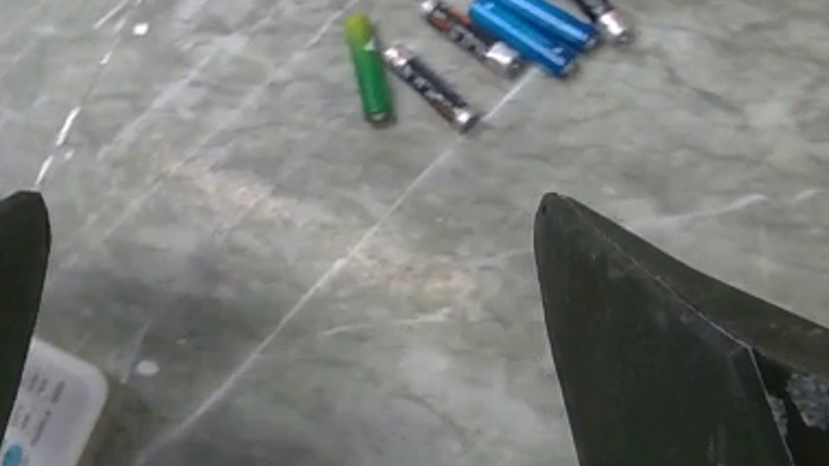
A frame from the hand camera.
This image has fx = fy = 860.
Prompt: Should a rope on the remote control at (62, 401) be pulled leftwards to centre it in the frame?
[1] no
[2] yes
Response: 1

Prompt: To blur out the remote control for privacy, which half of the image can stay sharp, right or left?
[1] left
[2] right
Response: 2

